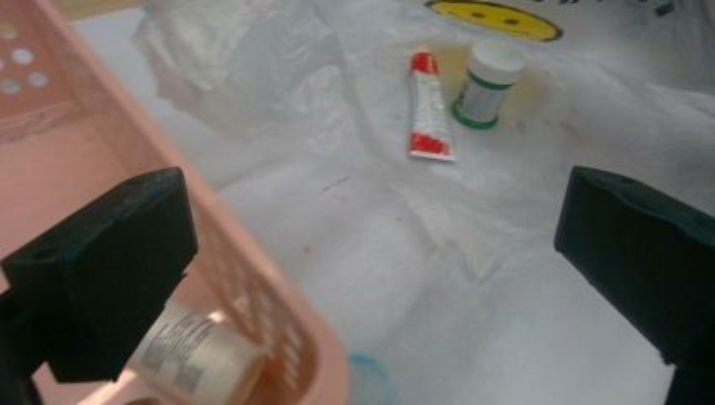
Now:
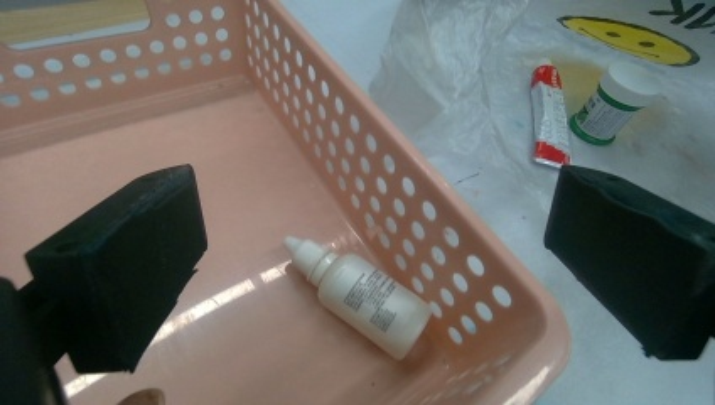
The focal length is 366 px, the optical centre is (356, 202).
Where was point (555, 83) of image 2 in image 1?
[431, 70]
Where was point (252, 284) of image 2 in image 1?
hidden
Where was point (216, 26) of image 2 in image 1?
[12, 47]
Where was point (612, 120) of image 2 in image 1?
[487, 101]
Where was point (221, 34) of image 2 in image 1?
[21, 56]
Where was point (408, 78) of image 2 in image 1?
[273, 83]
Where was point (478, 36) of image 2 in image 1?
[352, 31]
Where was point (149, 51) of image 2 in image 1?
out of view
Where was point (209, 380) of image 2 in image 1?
out of view
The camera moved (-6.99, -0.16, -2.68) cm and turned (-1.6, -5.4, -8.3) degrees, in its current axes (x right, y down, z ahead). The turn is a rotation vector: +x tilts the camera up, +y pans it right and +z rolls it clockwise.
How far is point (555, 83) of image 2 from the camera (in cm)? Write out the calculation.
In image 1: (431, 70)
Lens distortion: small
Without the rotation = (431, 70) rotated by (1.6, 5.4, 8.3) degrees = (489, 70)
Disparity in x = 489 - 555 = -66 px
Pixels from centre = 489 - 356 = 133 px
Depth = (focal length * move right - pixels from centre * move ahead) / disparity = (366 * (-6.99) - 133 * (-2.68)) / (-66) = (-2558.34 - (-356.44)) / (-66) = -2201.9 / (-66) = 33.4 cm
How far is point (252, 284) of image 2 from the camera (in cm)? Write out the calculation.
In image 1: hidden, so can't triangulate
Estimated depth ≈ 19.9 cm
